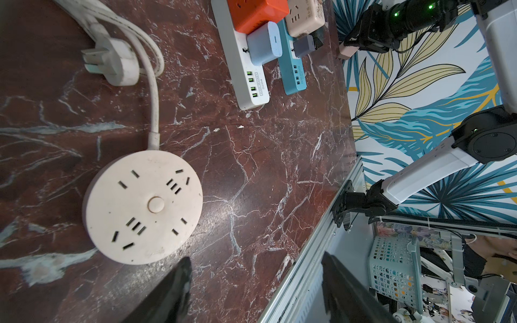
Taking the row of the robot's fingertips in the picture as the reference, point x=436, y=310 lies below it.
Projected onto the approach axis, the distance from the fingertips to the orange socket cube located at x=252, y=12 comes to 23.2 centimetres.
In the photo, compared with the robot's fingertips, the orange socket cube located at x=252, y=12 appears higher.
